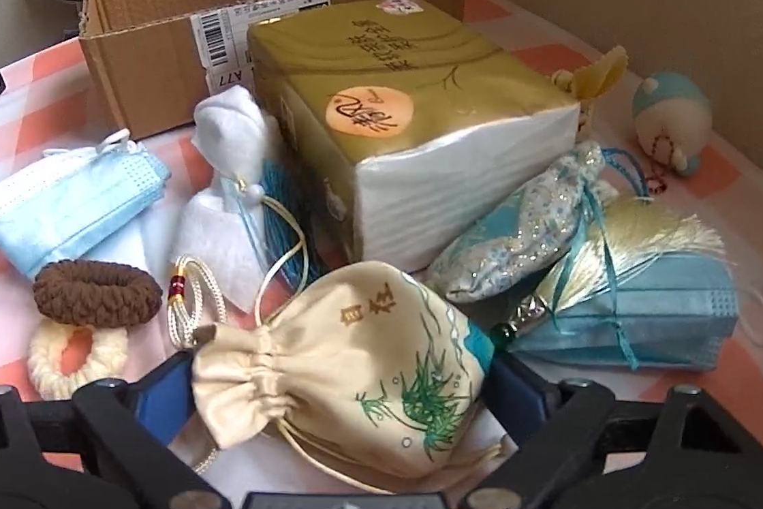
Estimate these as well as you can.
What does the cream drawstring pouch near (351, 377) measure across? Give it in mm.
The cream drawstring pouch near (351, 377): about 72 mm.

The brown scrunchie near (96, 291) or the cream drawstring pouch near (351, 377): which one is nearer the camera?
The cream drawstring pouch, it seems.

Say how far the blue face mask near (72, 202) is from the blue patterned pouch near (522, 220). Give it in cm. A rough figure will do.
It's about 17 cm.

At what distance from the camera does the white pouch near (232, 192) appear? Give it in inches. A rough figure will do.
It's about 8 in away.

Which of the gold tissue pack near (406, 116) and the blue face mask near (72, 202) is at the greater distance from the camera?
It's the blue face mask.

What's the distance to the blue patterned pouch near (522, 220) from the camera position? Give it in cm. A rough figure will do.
Roughly 15 cm.

